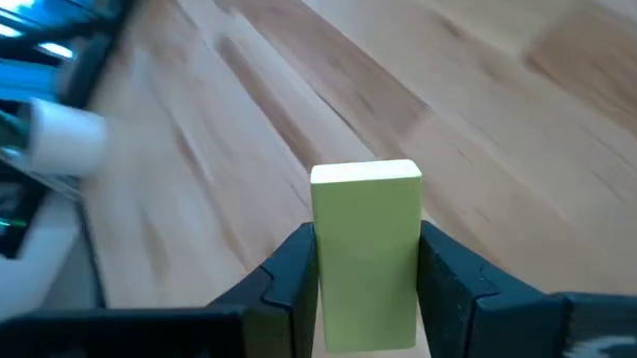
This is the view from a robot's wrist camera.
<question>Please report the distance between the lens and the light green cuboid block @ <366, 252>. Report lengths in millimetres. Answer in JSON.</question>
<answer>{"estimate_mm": 94}</answer>
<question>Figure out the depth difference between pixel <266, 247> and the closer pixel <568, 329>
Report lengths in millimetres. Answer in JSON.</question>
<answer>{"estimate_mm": 224}</answer>
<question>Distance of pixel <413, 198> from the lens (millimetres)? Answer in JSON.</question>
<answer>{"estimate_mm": 88}</answer>
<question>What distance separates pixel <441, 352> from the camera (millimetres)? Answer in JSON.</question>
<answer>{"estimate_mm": 77}</answer>
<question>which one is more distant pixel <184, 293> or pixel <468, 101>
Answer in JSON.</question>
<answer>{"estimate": "pixel <184, 293>"}</answer>
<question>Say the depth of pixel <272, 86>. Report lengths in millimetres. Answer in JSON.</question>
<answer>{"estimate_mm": 285}</answer>
